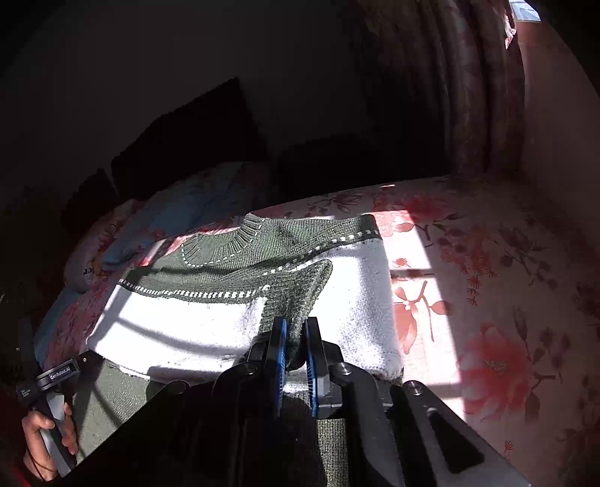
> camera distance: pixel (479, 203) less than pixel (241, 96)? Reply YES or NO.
YES
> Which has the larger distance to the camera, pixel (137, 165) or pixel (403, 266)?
pixel (137, 165)
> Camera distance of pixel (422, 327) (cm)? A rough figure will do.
16
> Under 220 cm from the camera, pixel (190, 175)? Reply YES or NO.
YES
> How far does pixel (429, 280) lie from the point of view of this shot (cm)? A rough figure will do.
19
